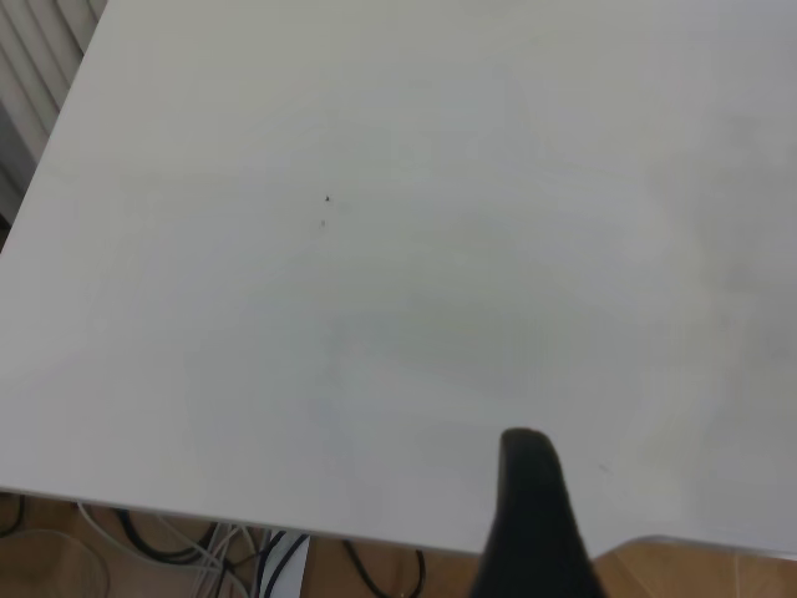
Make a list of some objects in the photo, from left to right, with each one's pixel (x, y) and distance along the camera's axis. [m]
1. white radiator: [44, 44]; 0.742 m
2. black cable: [188, 556]; 1.248 m
3. black cable: [350, 548]; 1.241 m

